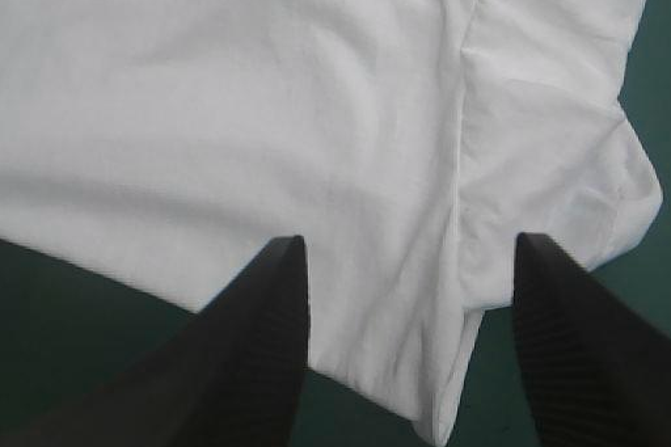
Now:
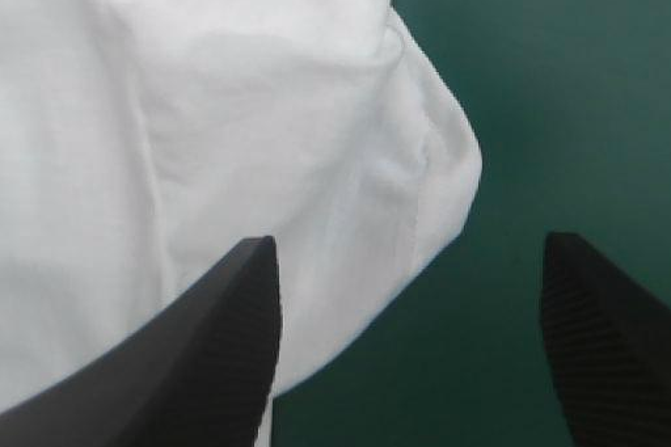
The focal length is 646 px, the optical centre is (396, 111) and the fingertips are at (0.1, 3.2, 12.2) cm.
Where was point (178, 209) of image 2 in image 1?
[469, 172]
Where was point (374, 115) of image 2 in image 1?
[592, 158]
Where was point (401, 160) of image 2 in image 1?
[604, 190]
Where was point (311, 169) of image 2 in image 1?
[559, 167]
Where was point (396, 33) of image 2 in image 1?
[621, 107]
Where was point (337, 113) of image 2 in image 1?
[582, 138]
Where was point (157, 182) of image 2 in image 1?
[460, 154]
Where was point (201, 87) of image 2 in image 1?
[507, 104]
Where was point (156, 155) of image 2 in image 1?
[465, 138]
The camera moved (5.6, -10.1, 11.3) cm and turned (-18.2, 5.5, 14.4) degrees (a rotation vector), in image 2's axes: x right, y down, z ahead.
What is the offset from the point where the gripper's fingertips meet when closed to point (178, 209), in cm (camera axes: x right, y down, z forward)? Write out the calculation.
Match in image 1: (469, 172)
Lens distortion: small
Without the rotation = (469, 172) rotated by (18.2, -5.5, -14.4) degrees = (395, -46)
Parallax in y = -46 - 209 = -255 px
Pixels from centre = -46 - 111 = -157 px
Depth = (focal length * move down - pixels from centre * move ahead) / parallax = (646 * (-10.1) - (-157) * 11.3) / (-255) = (-6524.6 - (-1774.1)) / (-255) = -4750.5 / (-255) = 18.6 cm
Right of the camera = (x - centre x) * depth / focal length = (178 - 396) * 18.6 / 646 = -6.3 cm
Down from the camera = (y - centre y) * depth / focal length = (209 - 111) * 18.6 / 646 = 2.8 cm
From the fingertips = (right, down, depth) - fingertips = (-6.3, 2.8, 18.6) - (0.1, 3.2, 12.2) = (-6.4, -0.4, 6.4) cm
Is that point where the fingertips would close? no
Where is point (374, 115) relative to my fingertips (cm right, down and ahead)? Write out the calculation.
Match in image 1: (592, 158)
Lens distortion: small
Without the rotation = (592, 158) rotated by (18.2, -5.5, -14.4) degrees = (512, -91)
Parallax in y = -91 - 115 = -206 px
Pixels from centre = -91 - 111 = -202 px
Depth = (focal length * move down - pixels from centre * move ahead) / parallax = (646 * (-10.1) - (-202) * 11.3) / (-206) = (-6524.6 - (-2282.6)) / (-206) = -4242 / (-206) = 20.6 cm
Right of the camera = (x - centre x) * depth / focal length = (374 - 396) * 20.6 / 646 = -0.7 cm
Down from the camera = (y - centre y) * depth / focal length = (115 - 111) * 20.6 / 646 = 0.1 cm
From the fingertips = (right, down, depth) - fingertips = (-0.7, 0.1, 20.6) - (0.1, 3.2, 12.2) = (-0.8, -3.1, 8.4) cm
Is that point where the fingertips would close? no
